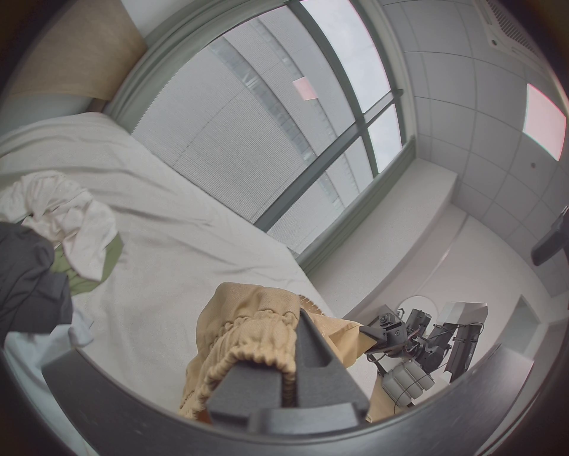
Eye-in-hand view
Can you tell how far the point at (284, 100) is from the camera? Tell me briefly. Close to 3.4 ft.
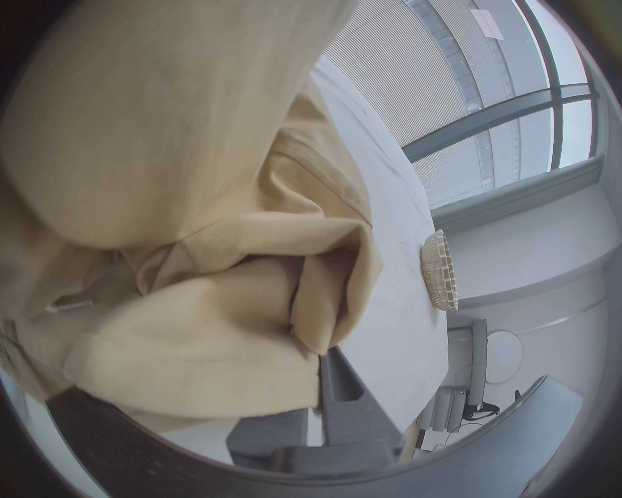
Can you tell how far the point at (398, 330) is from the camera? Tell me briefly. Close to 0.8 ft.
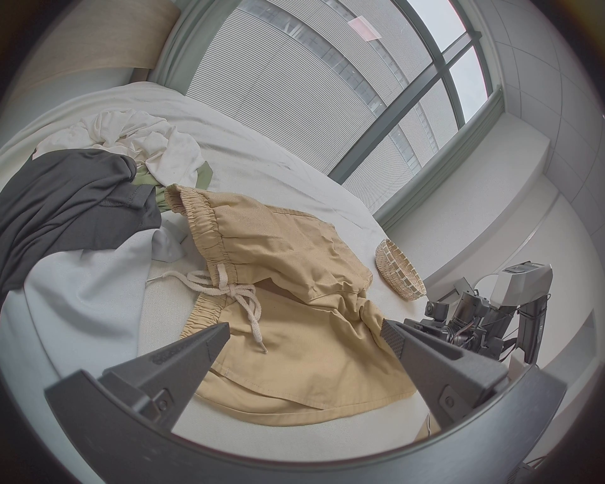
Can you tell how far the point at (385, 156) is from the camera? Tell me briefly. Close to 4.3 ft.
